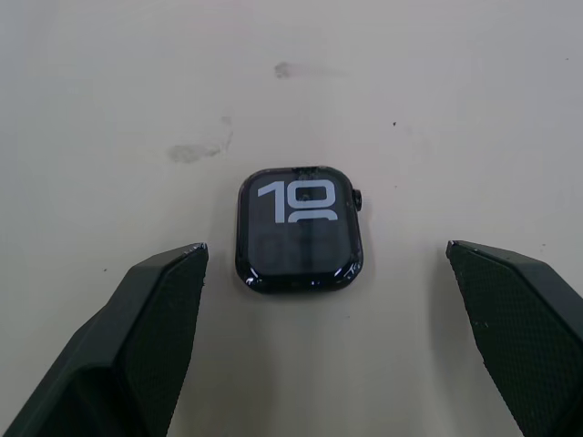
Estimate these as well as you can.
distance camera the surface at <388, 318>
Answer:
Approx. 9.8 centimeters.
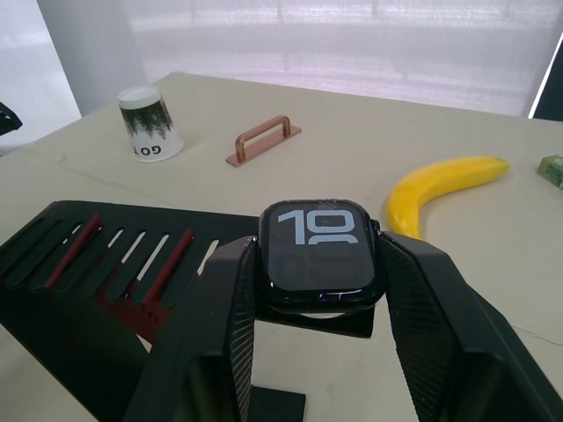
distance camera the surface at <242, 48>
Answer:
Approx. 81.2 centimeters.
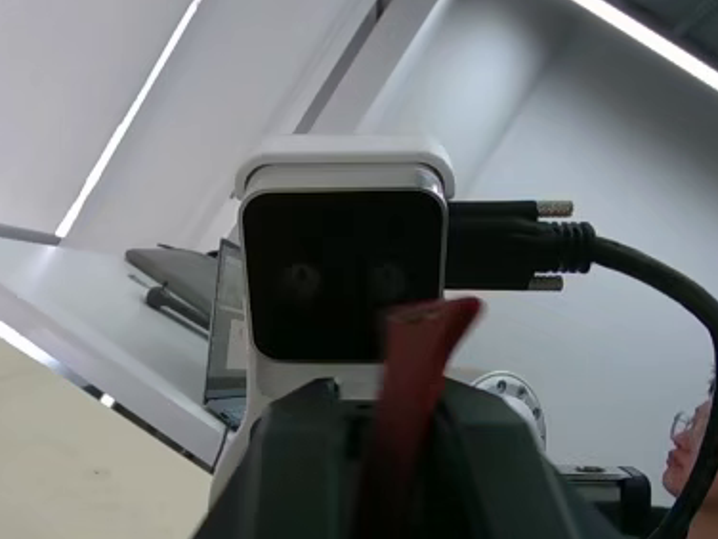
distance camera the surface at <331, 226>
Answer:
Approx. 15.2 centimeters.
